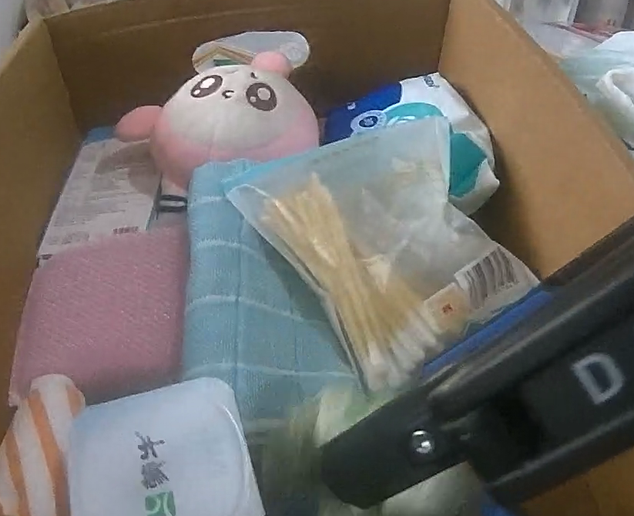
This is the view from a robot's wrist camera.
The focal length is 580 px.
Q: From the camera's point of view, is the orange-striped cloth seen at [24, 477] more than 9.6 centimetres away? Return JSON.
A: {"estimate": true}
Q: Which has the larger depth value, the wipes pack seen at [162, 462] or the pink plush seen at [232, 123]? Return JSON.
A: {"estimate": "pink plush"}
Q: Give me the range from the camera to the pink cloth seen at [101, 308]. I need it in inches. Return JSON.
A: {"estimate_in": 10.6}
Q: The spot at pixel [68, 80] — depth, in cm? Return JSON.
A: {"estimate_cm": 38.3}
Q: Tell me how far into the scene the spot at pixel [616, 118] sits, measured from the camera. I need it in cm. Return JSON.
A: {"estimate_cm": 29.6}
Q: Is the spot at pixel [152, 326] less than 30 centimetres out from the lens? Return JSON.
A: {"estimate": true}
